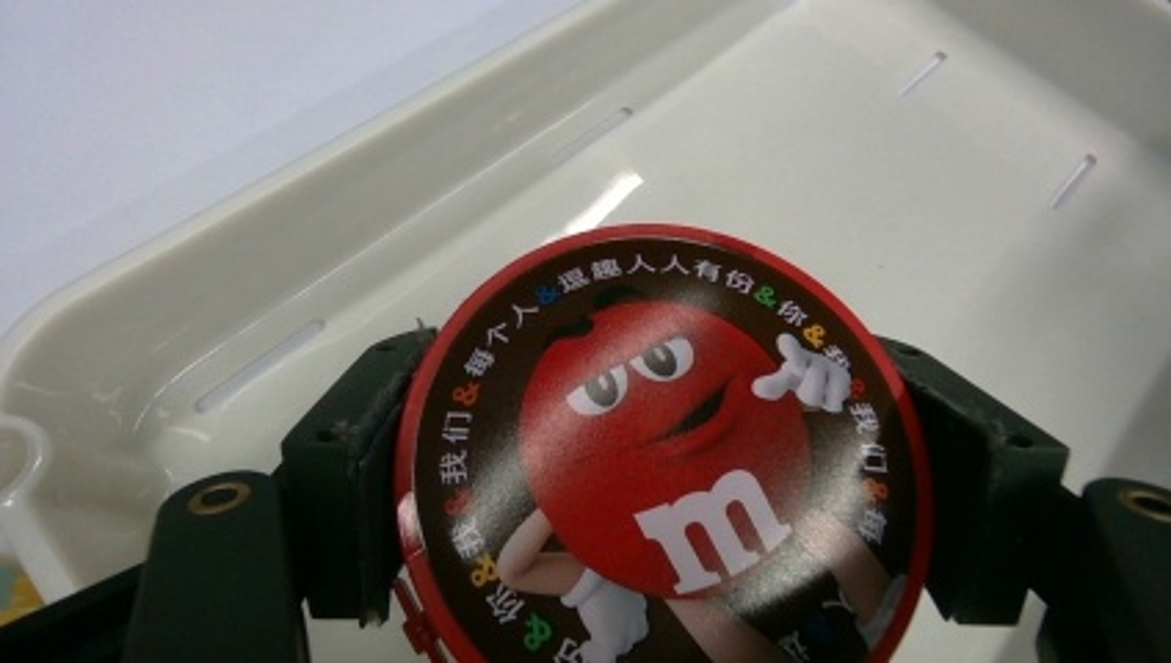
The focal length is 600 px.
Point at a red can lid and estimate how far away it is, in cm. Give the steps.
Location: (664, 482)
Edge pixels: (401, 442), (921, 442)
Size in the image = 921 - 401 = 520 px
True size ≈ 6.4 cm
Distance from the camera = focal length * true size / size in the image = 600 * 6.4 / 520 = 7.4 cm
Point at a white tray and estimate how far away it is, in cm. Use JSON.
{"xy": [921, 142], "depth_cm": 20.6}
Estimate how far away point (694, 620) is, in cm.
6.6
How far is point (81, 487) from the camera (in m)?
0.11
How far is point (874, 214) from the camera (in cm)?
19.1
